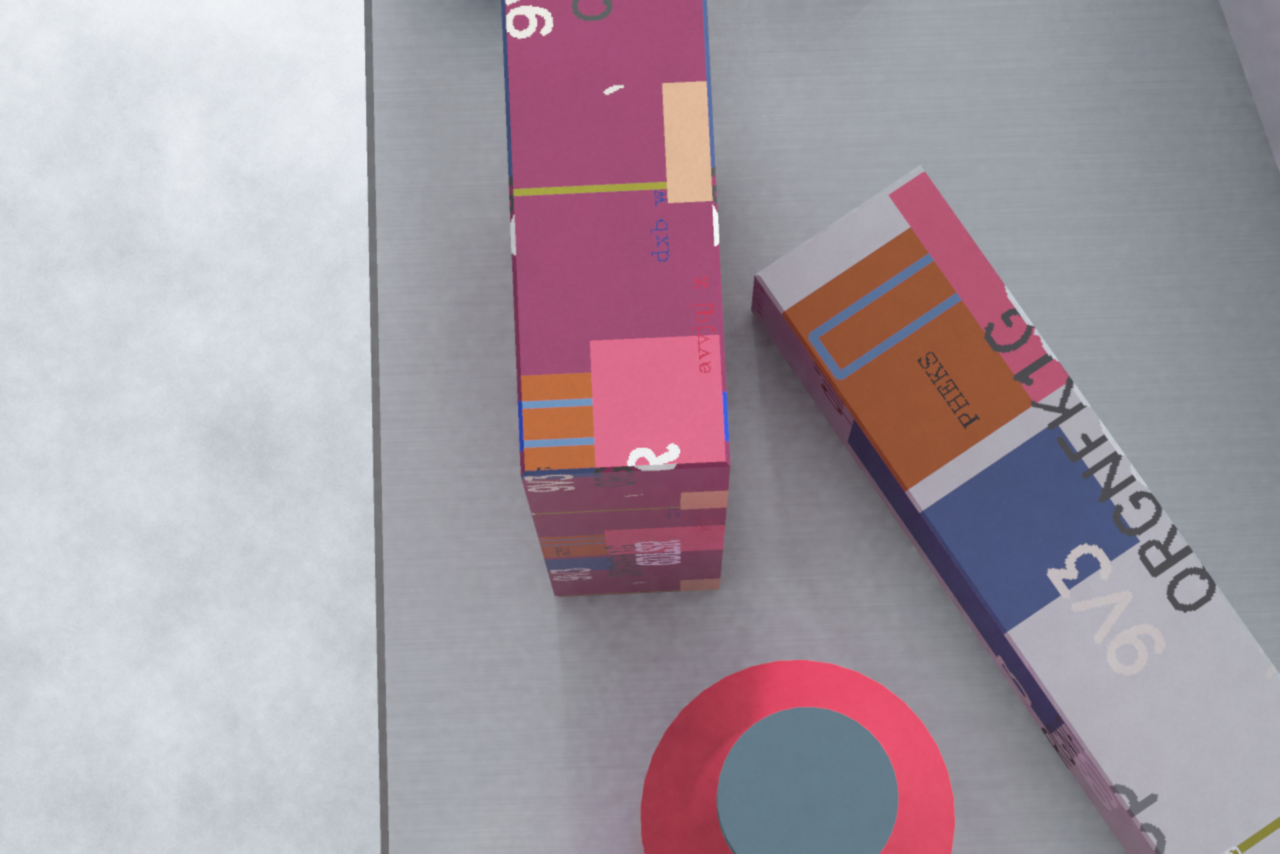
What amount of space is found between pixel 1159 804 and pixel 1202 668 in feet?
0.096

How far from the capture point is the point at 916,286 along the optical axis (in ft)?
2.520

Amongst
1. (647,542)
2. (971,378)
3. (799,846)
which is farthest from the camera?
(971,378)

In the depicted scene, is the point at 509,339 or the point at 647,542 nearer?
the point at 647,542

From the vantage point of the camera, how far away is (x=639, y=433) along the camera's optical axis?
62.6cm

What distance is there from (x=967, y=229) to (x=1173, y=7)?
0.068 meters

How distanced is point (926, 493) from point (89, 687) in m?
0.843

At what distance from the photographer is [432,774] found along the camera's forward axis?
31.20 inches

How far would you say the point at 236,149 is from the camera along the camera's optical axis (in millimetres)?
1585

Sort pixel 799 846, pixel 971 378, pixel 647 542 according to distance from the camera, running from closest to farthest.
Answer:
pixel 799 846
pixel 647 542
pixel 971 378

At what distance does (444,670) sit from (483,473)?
0.044 metres

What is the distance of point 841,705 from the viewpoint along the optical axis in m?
0.649

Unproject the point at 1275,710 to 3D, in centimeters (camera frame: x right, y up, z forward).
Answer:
(12.9, -5.8, 75.3)

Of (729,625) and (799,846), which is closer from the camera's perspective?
(799,846)

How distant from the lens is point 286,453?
1.563 metres

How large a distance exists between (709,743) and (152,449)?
3.090 feet

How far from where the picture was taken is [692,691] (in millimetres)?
795

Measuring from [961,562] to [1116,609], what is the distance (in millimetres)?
33

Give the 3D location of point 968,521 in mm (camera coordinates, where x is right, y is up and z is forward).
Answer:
(67, -19, 760)

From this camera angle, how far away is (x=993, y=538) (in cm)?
75.9

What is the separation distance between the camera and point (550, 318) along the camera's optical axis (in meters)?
0.629

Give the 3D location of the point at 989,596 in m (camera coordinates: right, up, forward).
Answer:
(0.071, -0.035, 0.757)
